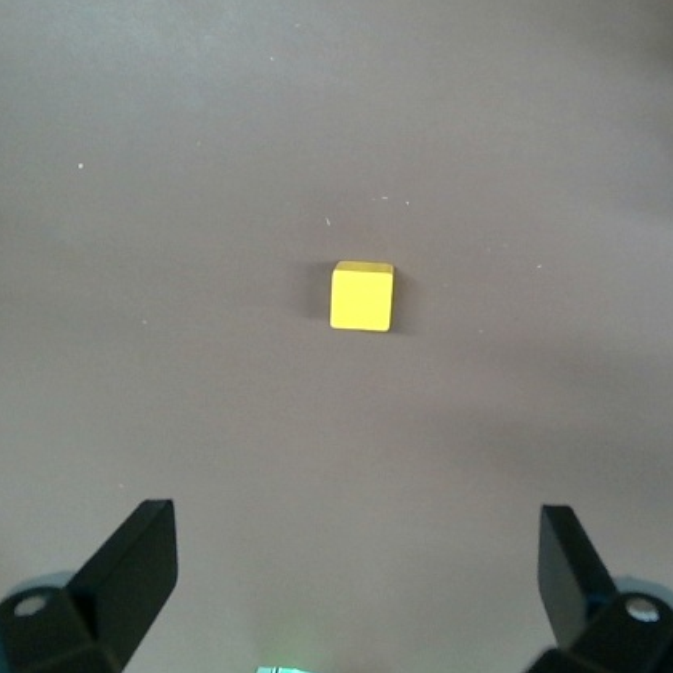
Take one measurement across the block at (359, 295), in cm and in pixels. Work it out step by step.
True size ≈ 4.9 cm
Edge pixels: (332, 294), (391, 298)
Size in the image = √((391 - 332)² + (298 - 294)²) = 59 px
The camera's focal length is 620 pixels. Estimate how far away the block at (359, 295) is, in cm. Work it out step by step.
Depth = focal length · true size / size in the image = 620 · 4.9 / 59 = 51.5 cm
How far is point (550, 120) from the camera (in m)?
0.53
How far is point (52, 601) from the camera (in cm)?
10.8
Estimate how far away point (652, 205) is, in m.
0.55
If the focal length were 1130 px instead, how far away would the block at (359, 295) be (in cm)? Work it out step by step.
Depth = focal length · true size / size in the image = 1130 · 4.9 / 59 = 93.8 cm
